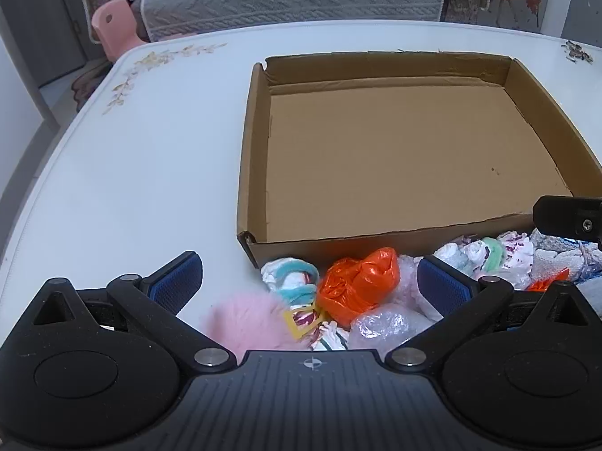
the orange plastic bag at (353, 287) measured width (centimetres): 5
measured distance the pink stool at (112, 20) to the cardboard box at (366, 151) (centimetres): 105
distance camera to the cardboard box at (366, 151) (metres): 0.32
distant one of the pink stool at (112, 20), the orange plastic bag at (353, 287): pink stool
